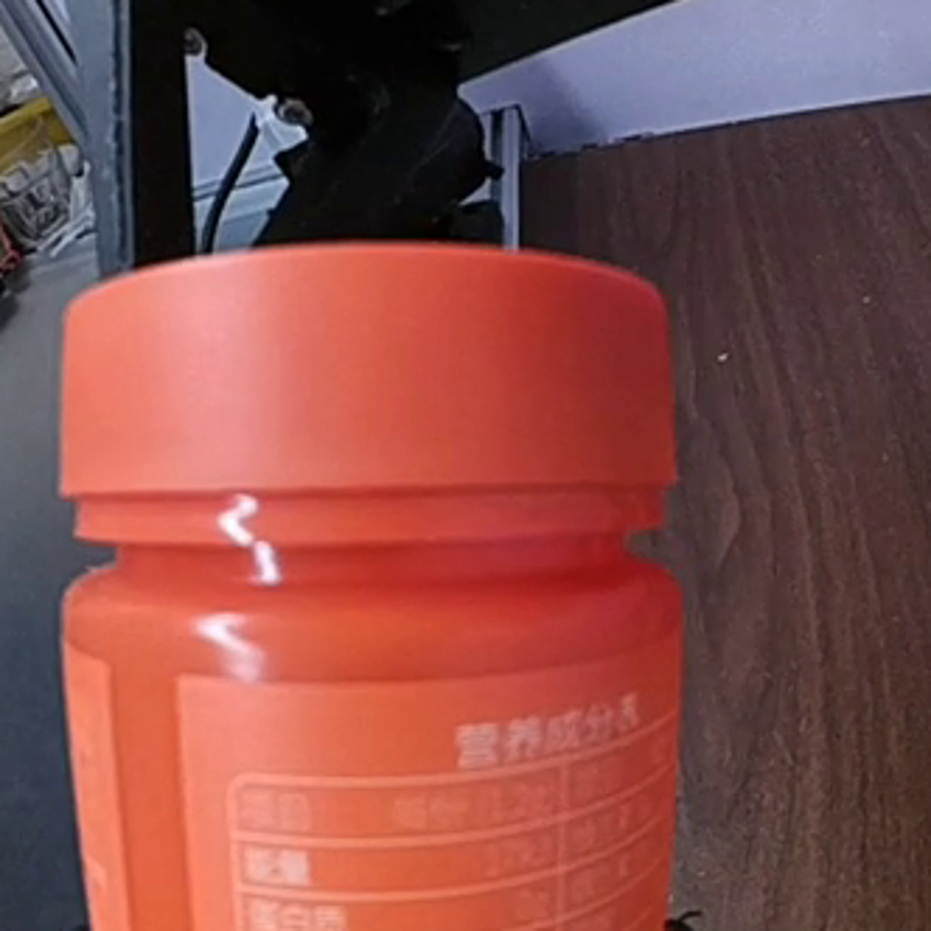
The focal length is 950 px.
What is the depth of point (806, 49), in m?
0.54
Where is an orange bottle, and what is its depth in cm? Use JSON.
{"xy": [371, 654], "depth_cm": 5.5}
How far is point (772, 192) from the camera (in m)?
0.49
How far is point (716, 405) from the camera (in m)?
0.42
